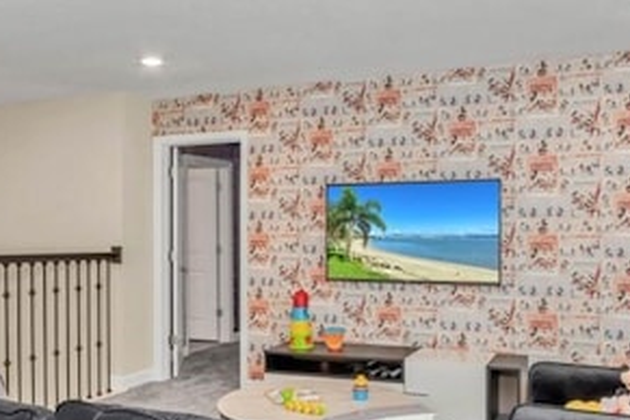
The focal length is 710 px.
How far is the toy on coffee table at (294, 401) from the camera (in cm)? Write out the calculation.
Edges: (270, 396), (325, 407)
Real size ≈ 28.1 cm
Apparent size = √((325 − 270)² + (407 − 396)²) = 56 px
Distance from the camera = focal length × real size ÷ apparent size = 710 × 28.1 ÷ 56 = 356.3 cm
